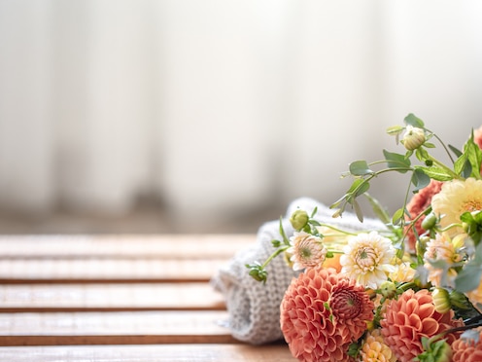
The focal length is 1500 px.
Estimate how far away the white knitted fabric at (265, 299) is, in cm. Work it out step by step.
Edge pixels: (352, 213), (233, 337)
Real size ≈ 19.0 cm
Apparent size = √((352 − 233)² + (337 − 213)²) = 172 px
Distance from the camera = focal length × real size / apparent size = 1500 × 19.0 / 172 = 165.7 cm
